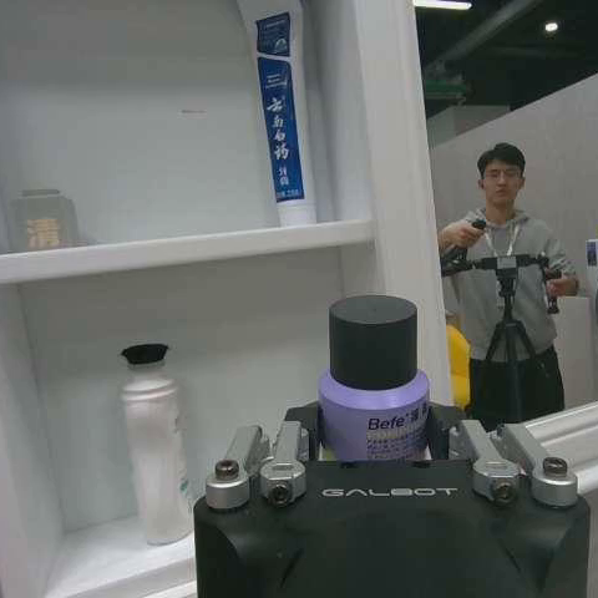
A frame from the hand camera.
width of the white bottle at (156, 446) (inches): 1.4
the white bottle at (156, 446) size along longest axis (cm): 14.5
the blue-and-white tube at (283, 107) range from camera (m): 0.400
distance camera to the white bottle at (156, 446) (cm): 34.5
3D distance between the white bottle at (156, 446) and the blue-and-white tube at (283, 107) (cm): 28.0
